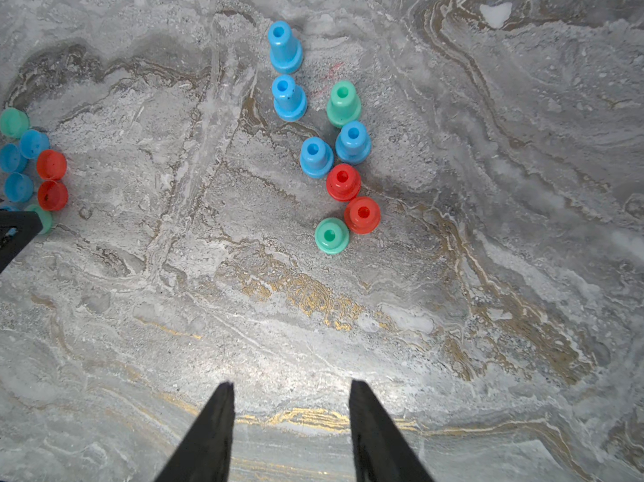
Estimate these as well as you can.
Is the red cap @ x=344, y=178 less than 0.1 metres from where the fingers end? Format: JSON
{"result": false}

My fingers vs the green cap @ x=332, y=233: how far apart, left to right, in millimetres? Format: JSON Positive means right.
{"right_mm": 24}

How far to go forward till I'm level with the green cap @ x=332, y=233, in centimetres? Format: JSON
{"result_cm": 12.2}

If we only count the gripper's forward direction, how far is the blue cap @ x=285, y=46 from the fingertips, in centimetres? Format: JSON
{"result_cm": 18.6}

